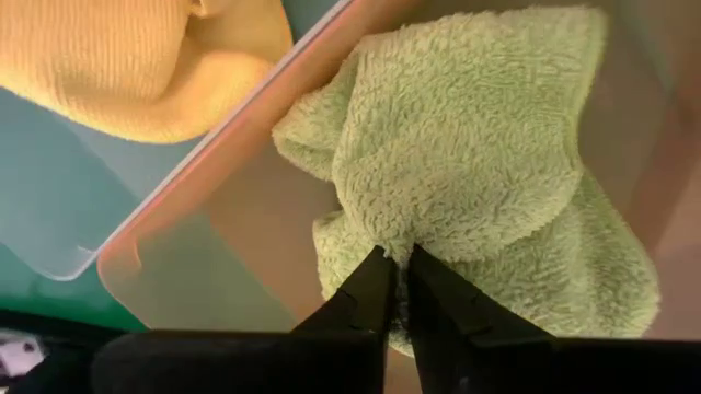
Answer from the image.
(1) Please report the distance between the lens and point [394, 329].
Solution: approximately 9.6cm
(2) How far is point [451, 377] from me, looking through this camera?
Solution: approximately 6.3cm
(3) Estimate the distance from the camera to point [70, 104].
Solution: approximately 13.6cm
(4) Give me the depth of point [392, 244].
Solution: approximately 10.2cm
(5) How far do you reckon point [521, 236] is from point [394, 329]?
Solution: approximately 4.6cm
(6) What distance is point [52, 93] from the camera at?
Solution: approximately 13.2cm
(7) If I'm looking through this camera, how far away is point [521, 236]?
Solution: approximately 10.4cm
